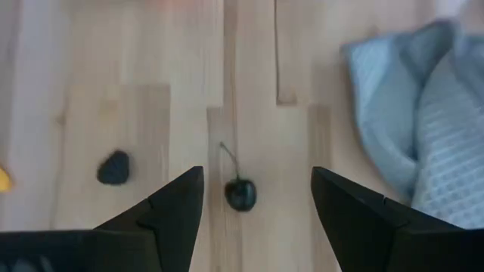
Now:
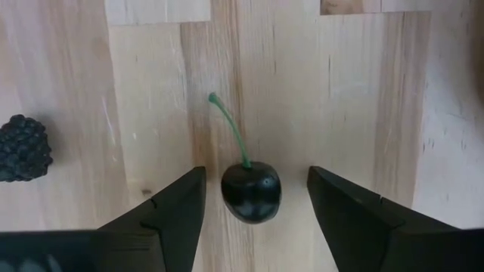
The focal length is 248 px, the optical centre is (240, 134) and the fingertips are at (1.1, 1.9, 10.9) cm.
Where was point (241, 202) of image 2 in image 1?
[235, 196]
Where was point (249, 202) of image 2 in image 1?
[239, 197]
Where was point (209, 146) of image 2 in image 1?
[218, 172]
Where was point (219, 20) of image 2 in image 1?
[227, 106]
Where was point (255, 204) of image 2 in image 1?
[243, 198]
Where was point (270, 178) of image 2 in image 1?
[251, 186]
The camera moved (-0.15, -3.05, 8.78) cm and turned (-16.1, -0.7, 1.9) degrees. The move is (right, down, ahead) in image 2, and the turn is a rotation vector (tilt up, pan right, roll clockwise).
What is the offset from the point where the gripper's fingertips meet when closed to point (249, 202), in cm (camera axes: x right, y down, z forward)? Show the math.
In image 1: (239, 197)
Lens distortion: small
With the camera's turn undone = (239, 197) rotated by (16.1, 0.7, -1.9) degrees = (243, 126)
Disparity in y = 126 - 202 = -76 px
Pixels from centre = 126 - 134 = -8 px
Depth = (focal length × move down - pixels from centre × move ahead) / disparity = (248 × (-3.05) - (-8) × 8.78) / (-76) = (-756.4 - (-70.24)) / (-76) = -686.16 / (-76) = 9.0 cm
Right of the camera = (x - centre x) × depth / focal length = (249 - 240) × 9.0 / 248 = 0.3 cm
Down from the camera = (y - centre y) × depth / focal length = (202 - 134) × 9.0 / 248 = 2.5 cm
From the fingertips = (right, down, depth) - fingertips = (0.3, 2.5, 9.0) - (1.1, 1.9, 10.9) = (-0.8, 0.6, -1.9) cm
Between the fingers? yes
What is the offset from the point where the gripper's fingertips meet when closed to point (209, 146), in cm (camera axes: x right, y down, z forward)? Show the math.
In image 1: (218, 172)
Lens distortion: small
With the camera's turn undone = (218, 172) rotated by (16.1, 0.7, -1.9) degrees = (221, 103)
Disparity in y = 103 - 146 = -43 px
Pixels from centre = 103 - 134 = -31 px
Depth = (focal length × move down - pixels from centre × move ahead) / disparity = (248 × (-3.05) - (-31) × 8.78) / (-43) = (-756.4 - (-272.18)) / (-43) = -484.22 / (-43) = 11.3 cm
Right of the camera = (x - centre x) × depth / focal length = (209 - 240) × 11.3 / 248 = -1.4 cm
Down from the camera = (y - centre y) × depth / focal length = (146 - 134) × 11.3 / 248 = 0.5 cm
From the fingertips = (right, down, depth) - fingertips = (-1.4, 0.5, 11.3) - (1.1, 1.9, 10.9) = (-2.5, -1.4, 0.4) cm
Between the fingers? maybe
